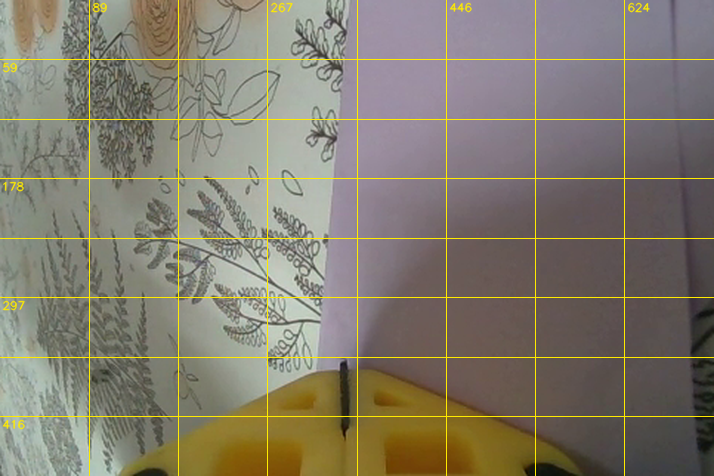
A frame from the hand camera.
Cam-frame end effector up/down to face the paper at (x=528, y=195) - Up
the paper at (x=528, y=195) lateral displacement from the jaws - Right by 22 mm
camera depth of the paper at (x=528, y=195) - 70 mm
